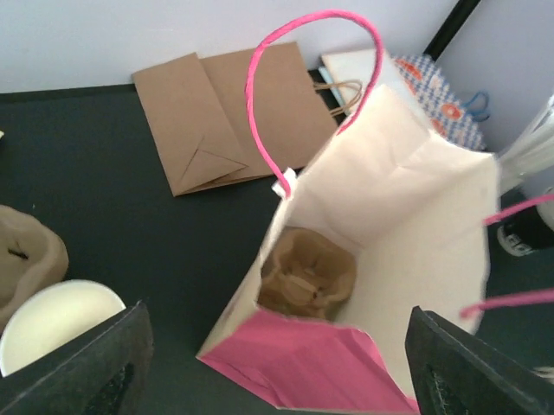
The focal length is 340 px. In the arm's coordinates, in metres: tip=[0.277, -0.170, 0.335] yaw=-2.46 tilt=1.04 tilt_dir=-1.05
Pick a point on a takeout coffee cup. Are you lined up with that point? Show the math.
Takeout coffee cup: pixel (64, 310)
Going straight down, the gripper lands at: (203, 398)
Offset right in the image ≈ -0.121 m
Offset up in the image ≈ 0.049 m
Image right, in the arm's axes = (cos(yaw), sin(yaw)) = (cos(-2.46), sin(-2.46)) = (-0.777, -0.630)
Image up, in the arm's axes = (-sin(yaw), cos(yaw)) = (0.630, -0.777)
Move = offset right × image right + offset up × image up = -0.121 × (-0.777, -0.630) + 0.049 × (0.630, -0.777) = (0.125, 0.038) m
Target = tip + move = (0.277, -0.170) + (0.125, 0.038) = (0.402, -0.132) m
Distance to move = √(0.125² + 0.038²) = 0.131 m
Lined up (within 0.02 m)? 0.131 ≥ 0.02, so no
